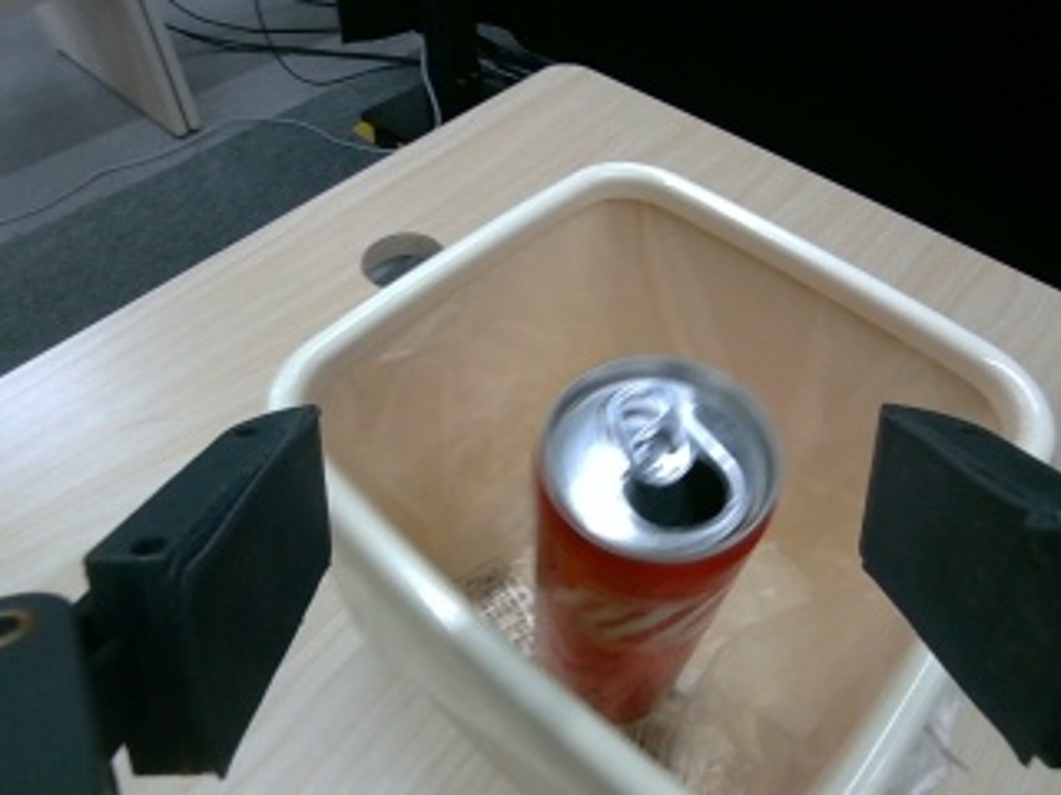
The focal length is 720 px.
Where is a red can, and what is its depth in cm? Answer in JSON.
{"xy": [648, 548], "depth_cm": 15.3}
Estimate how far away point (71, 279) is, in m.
1.307
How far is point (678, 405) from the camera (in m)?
0.171
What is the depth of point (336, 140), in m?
1.590
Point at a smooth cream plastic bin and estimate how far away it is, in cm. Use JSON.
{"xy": [422, 604], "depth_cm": 14.4}
